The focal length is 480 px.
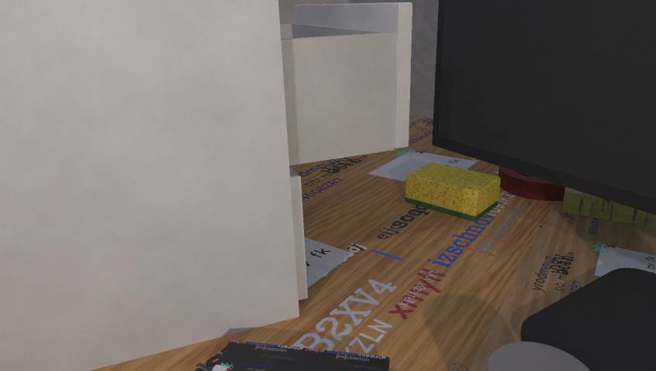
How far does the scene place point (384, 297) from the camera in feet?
1.40

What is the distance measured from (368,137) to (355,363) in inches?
6.78

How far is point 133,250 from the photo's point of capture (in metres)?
0.33

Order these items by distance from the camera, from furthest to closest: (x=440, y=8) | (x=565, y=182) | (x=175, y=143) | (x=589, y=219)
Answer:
(x=589, y=219)
(x=440, y=8)
(x=565, y=182)
(x=175, y=143)

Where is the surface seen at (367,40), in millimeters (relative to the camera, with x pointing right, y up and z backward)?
(30, 109, -358)

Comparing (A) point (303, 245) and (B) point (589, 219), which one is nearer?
(A) point (303, 245)

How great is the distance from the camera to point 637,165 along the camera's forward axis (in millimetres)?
336

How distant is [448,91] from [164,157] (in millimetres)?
284

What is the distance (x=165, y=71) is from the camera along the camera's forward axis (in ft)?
1.00

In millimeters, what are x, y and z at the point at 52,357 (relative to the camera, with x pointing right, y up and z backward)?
(-195, -122, -339)

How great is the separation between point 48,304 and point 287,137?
0.20 meters

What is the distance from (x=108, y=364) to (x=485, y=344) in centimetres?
28.4

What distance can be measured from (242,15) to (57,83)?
0.392 ft

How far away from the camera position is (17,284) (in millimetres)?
314

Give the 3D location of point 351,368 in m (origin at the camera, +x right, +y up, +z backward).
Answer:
(0.016, -0.123, -0.321)

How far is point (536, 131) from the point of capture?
399 mm

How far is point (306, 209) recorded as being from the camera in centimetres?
61.1

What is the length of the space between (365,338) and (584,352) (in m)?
0.16

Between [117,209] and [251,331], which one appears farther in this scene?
[251,331]

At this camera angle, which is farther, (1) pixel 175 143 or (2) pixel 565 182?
(2) pixel 565 182

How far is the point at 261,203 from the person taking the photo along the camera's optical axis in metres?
0.36

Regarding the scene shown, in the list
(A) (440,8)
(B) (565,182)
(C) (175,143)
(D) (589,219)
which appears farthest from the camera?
(D) (589,219)

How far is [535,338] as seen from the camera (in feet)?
1.16
